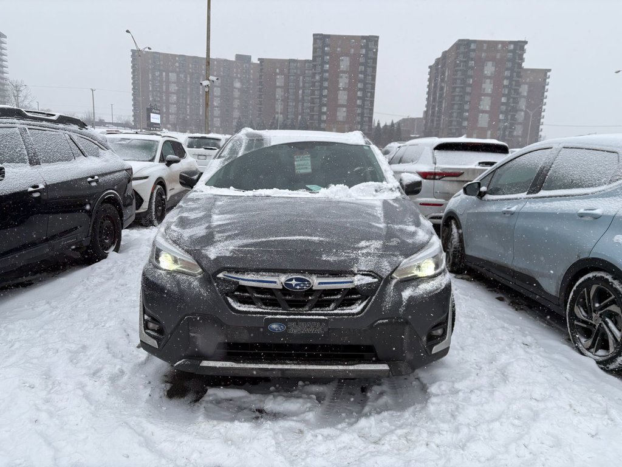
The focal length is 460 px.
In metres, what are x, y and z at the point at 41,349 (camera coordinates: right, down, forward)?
(-1.96, 0.85, 3.31)

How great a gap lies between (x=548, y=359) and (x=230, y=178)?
2.85 meters

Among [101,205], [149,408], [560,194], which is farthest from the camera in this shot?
[101,205]

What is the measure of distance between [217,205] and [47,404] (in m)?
1.58

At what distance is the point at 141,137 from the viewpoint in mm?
9703

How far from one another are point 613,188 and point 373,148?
2.00m

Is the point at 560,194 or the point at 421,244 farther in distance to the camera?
the point at 560,194

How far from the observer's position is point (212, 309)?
246 centimetres

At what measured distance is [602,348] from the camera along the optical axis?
330cm

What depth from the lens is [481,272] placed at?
5.12 m

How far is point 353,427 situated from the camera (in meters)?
2.51

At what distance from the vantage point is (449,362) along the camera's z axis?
130 inches

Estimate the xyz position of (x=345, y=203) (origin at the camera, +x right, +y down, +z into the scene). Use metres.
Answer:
(0.25, -0.22, 3.38)

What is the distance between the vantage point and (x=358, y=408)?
272cm

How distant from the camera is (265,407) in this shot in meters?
2.69

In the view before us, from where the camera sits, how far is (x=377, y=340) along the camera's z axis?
8.13 feet

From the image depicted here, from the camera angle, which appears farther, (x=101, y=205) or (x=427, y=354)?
(x=101, y=205)

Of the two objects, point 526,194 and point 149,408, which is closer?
point 149,408

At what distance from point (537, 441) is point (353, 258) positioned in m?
1.37

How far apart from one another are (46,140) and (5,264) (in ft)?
5.26

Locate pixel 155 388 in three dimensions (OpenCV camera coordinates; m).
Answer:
(-0.99, 0.98, 2.89)

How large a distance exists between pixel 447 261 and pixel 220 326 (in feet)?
13.4

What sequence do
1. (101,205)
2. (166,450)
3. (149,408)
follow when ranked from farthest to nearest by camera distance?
(101,205) → (149,408) → (166,450)
